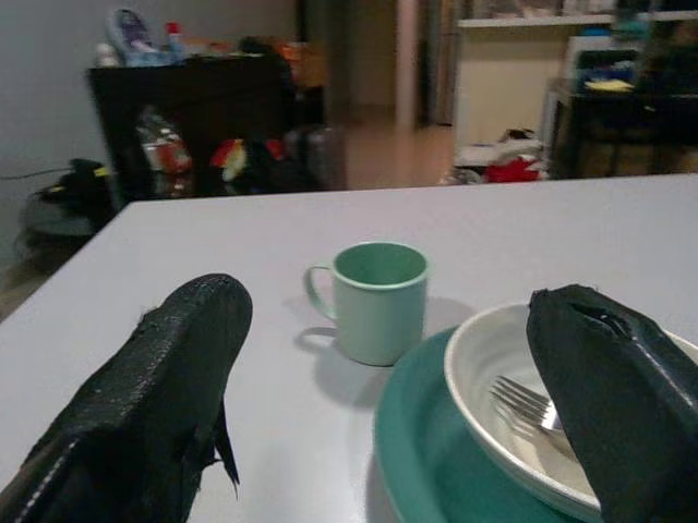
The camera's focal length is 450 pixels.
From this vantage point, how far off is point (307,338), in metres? 0.39 m
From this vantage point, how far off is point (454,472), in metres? 0.25 m
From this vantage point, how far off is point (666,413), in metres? 0.06 m
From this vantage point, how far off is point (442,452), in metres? 0.26 m
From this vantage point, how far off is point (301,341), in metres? 0.38 m
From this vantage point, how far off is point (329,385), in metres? 0.34 m
